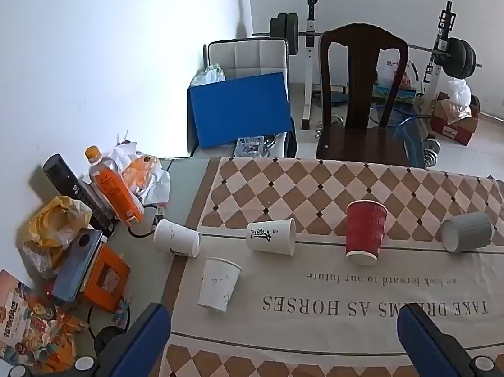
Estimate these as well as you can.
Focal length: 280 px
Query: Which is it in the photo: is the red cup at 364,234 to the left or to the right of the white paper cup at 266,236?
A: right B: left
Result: A
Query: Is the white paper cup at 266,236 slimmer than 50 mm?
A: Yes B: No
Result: B
